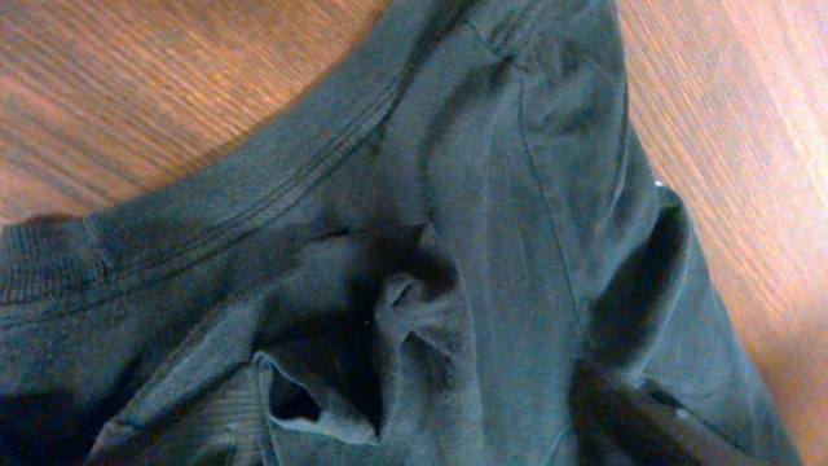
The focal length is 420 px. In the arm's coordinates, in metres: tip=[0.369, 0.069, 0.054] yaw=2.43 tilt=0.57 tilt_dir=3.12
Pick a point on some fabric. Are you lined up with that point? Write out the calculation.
Fabric: pixel (343, 306)
Going straight down, the gripper lands at: (336, 313)
Error right in the image ≈ 0.003 m
Error up in the image ≈ 0.003 m
Image right, in the arm's axes = (cos(yaw), sin(yaw)) = (cos(2.43), sin(2.43)) = (-0.757, 0.653)
Image up, in the arm's axes = (-sin(yaw), cos(yaw)) = (-0.653, -0.757)
Move = error right × image right + error up × image up = 0.003 × (-0.757, 0.653) + 0.003 × (-0.653, -0.757) = (-0.004, 0.000) m
New position = tip + move = (0.369, 0.069) + (-0.004, 0.000) = (0.365, 0.069) m
Length of the move = √((-0.004)² + 0.000²) = 0.004 m
Lined up (within 0.02 m)? 0.004 < 0.02, so yes
